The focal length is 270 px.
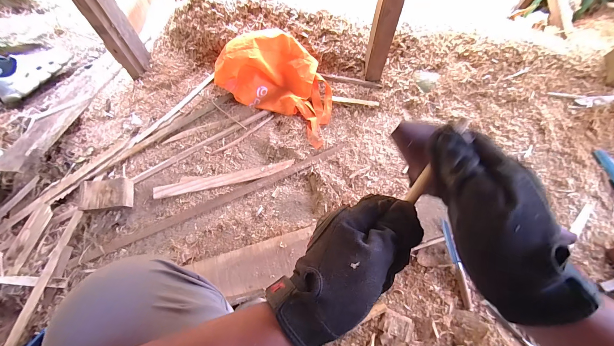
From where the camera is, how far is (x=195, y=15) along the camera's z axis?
888 mm

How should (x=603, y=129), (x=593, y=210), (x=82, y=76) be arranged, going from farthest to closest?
(x=82, y=76) → (x=603, y=129) → (x=593, y=210)

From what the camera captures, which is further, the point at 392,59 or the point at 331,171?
the point at 392,59

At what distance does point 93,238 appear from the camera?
0.744 m

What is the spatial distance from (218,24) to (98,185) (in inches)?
24.92

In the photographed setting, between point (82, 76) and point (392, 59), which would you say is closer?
point (392, 59)

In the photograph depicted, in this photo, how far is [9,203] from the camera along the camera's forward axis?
0.783m

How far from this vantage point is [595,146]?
0.778m

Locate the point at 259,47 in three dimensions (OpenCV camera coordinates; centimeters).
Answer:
(-14.8, -38.9, 82.6)

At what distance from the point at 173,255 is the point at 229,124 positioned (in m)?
0.438

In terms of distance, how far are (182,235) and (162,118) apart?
41.9 cm

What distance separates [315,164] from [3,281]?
883 millimetres

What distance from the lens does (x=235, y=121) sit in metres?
0.897

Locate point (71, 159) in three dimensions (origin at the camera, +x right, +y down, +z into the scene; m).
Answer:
(-0.744, -0.043, 0.837)

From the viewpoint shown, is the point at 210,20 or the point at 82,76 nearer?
the point at 210,20

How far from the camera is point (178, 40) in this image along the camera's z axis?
0.929m

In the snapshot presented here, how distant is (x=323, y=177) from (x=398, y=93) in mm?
402

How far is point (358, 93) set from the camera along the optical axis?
0.915m

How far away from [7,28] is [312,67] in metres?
1.516

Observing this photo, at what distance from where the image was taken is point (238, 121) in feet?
2.948

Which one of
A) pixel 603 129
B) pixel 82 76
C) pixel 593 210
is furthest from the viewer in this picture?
pixel 82 76

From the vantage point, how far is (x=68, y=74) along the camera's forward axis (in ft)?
3.577

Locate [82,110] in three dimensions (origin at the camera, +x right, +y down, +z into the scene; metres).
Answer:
(-0.781, -0.216, 0.924)
